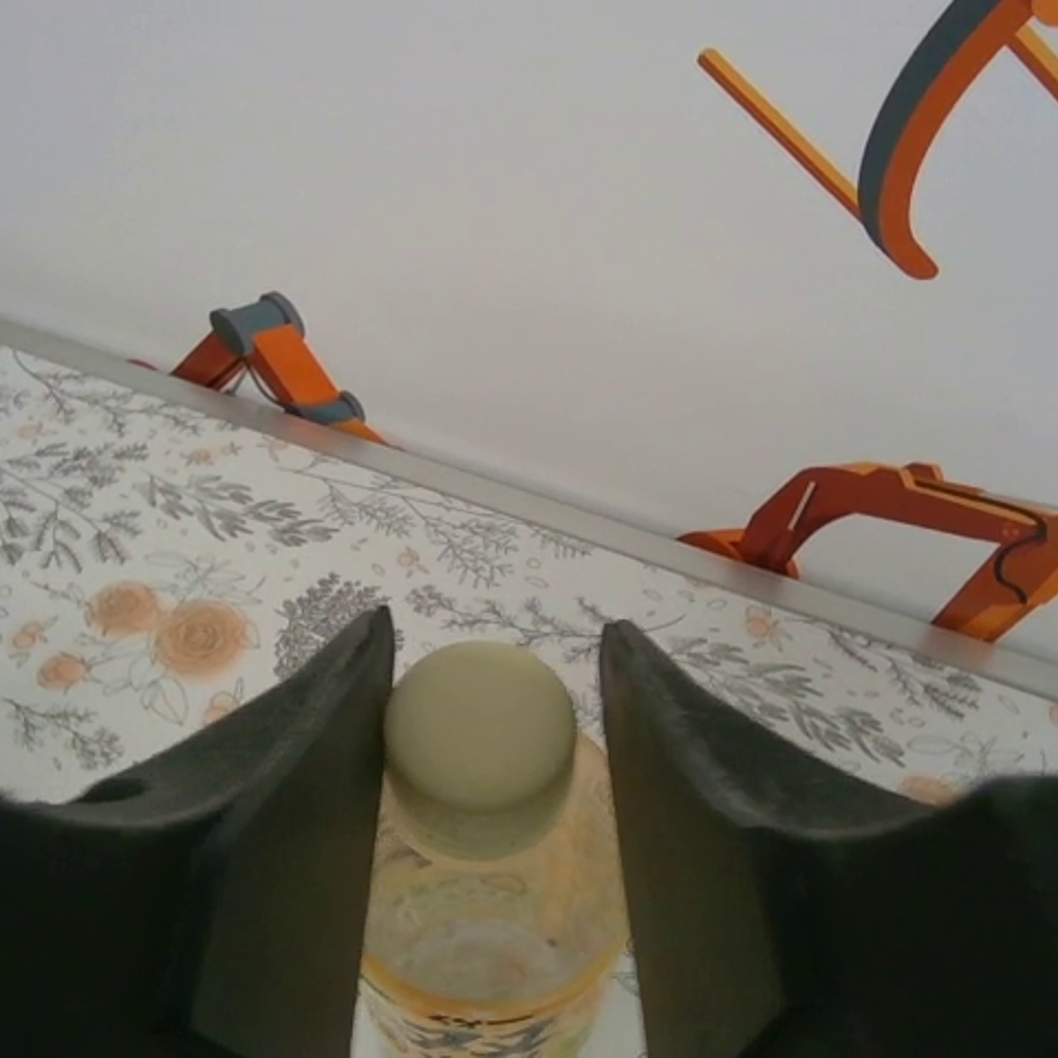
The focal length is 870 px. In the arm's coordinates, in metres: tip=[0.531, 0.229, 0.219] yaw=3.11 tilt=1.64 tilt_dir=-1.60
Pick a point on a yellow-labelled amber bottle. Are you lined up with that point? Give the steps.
Yellow-labelled amber bottle: pixel (492, 948)
Spot straight below the gripper: (466, 997)
Offset right in the picture: about 0.001 m
Offset up in the picture: about -0.040 m (measured parallel to the ground, though from here the point appears above the landing spot)
Picture right, in the arm's axes = (cos(yaw), sin(yaw)) = (cos(3.11), sin(3.11)) = (-1.000, 0.032)
Picture up, in the arm's axes = (-sin(yaw), cos(yaw)) = (-0.032, -1.000)
Move = offset right * picture right + offset up * picture up = 0.001 * (-1.000, 0.032) + (-0.040) * (-0.032, -1.000) = (0.000, 0.040) m
Goal = tip + move = (0.531, 0.229) + (0.000, 0.040) = (0.531, 0.269) m
Length of the move = sqrt(0.000^2 + 0.040^2) = 0.040 m
Lined up (within 0.02 m)? 0.040 >= 0.02, so no
